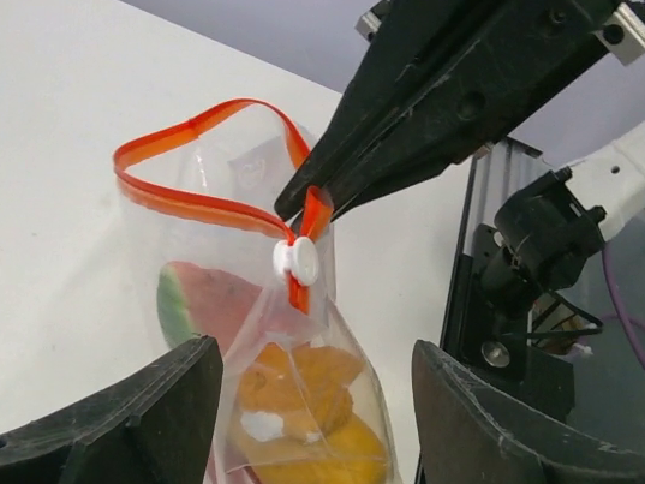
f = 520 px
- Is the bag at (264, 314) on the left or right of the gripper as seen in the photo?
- Left.
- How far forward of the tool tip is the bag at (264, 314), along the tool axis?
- 2.4 cm.
